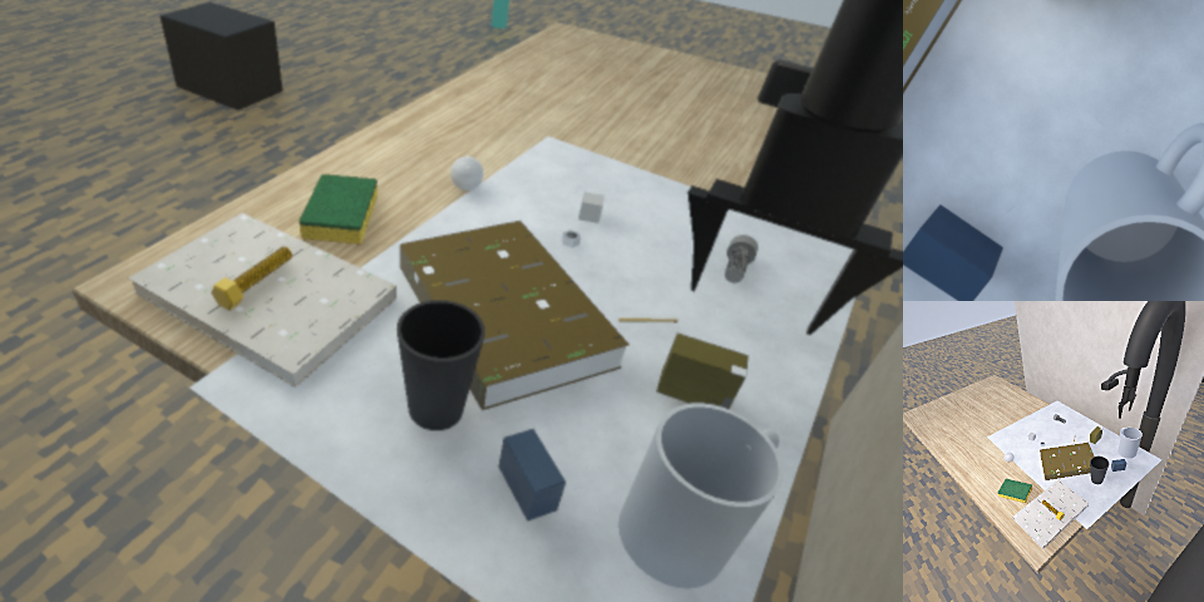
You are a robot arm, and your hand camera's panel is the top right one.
* **line length the mug @ (1146, 269) to the spot at (1166, 210) (centimetres):** 11
* **the mug @ (1146, 269) camera depth (centimetres):** 28
* **distance from camera to the block @ (952, 255) (centimetres):** 26
* **the block @ (952, 255) / the spot at (906, 226) distance (centimetres):** 6
* **the spot at (1166, 210) distance from lens (centimetres):** 19
